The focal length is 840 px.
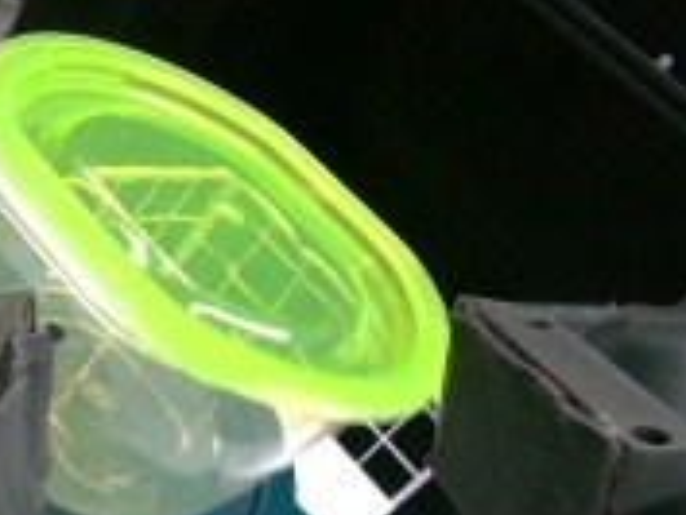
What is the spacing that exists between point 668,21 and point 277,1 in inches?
21.45

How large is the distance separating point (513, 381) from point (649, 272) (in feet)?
3.555

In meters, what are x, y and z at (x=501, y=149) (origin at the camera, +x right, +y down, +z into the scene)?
(0.201, -0.141, 1.201)

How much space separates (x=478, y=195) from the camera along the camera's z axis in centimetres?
121.7

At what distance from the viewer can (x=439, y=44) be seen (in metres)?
1.235

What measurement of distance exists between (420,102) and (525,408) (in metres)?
1.183

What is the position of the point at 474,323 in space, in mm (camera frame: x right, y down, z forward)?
(15, 8, 106)

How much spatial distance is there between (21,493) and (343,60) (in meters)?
1.256

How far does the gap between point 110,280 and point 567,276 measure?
1090 millimetres

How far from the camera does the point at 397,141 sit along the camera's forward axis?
1268mm

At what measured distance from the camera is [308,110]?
1335mm

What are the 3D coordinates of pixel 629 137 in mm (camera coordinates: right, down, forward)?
(336, -142, 1128)

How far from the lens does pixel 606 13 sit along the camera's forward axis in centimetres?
114.7

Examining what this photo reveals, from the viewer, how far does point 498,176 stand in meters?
1.204

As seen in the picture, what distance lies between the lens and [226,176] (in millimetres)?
198

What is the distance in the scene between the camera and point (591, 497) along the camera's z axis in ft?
0.262

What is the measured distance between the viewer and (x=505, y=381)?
0.316ft

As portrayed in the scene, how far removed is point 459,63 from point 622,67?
204 millimetres
